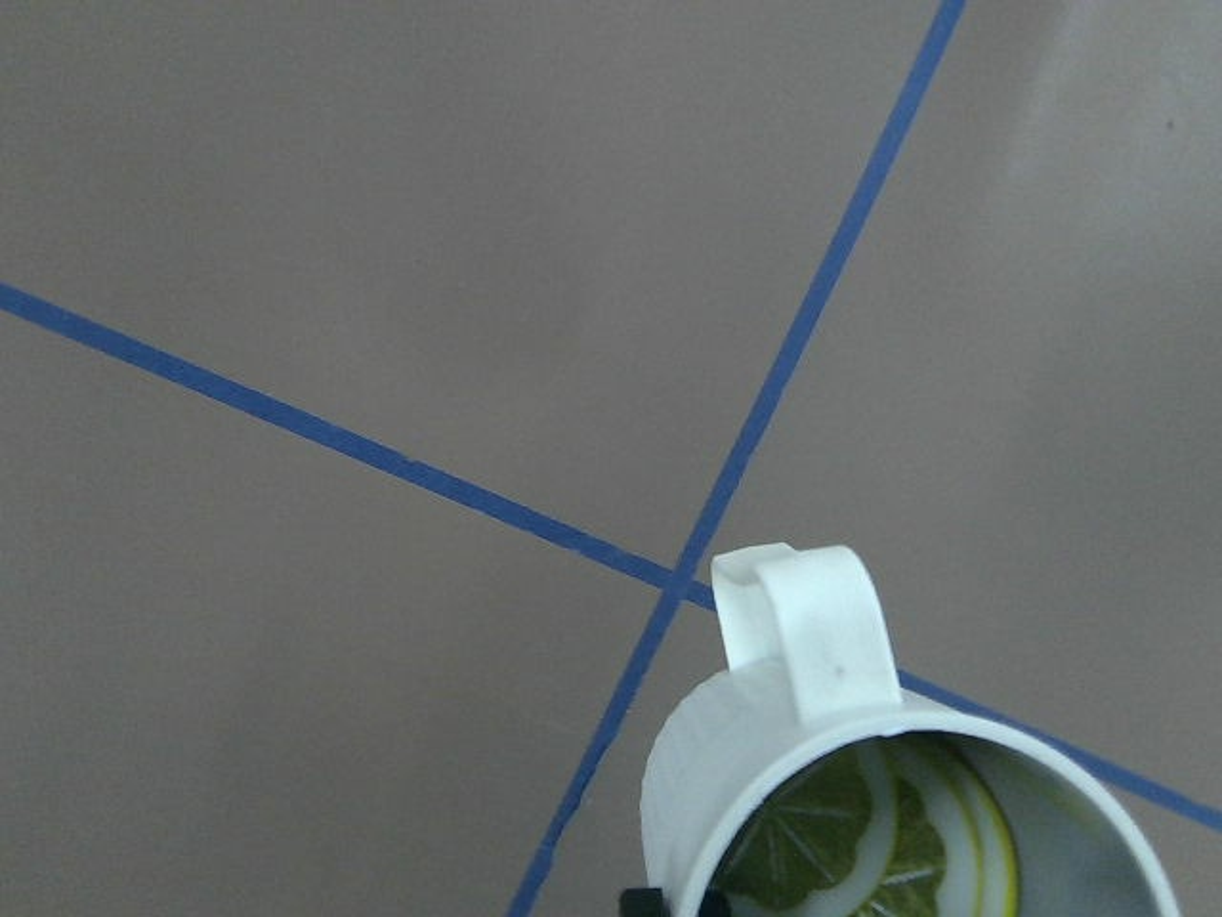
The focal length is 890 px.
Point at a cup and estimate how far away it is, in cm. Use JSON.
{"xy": [808, 688], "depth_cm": 15.7}
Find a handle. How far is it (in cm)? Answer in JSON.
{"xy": [804, 610], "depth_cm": 15.9}
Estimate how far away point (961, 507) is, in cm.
41.7
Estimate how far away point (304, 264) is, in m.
0.365
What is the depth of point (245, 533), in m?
0.375
